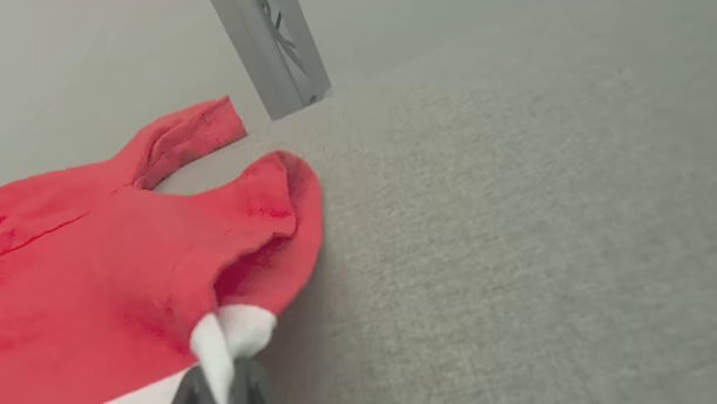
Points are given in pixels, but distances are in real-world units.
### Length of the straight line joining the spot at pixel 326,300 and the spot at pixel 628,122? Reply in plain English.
Measured in 3D, the distance from the spot at pixel 326,300 to the spot at pixel 628,122 is 0.100 metres.

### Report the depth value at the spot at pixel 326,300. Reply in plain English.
The camera is separated from the spot at pixel 326,300 by 0.173 metres.

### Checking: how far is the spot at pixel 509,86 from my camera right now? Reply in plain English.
The camera's distance to the spot at pixel 509,86 comes out to 0.243 metres.

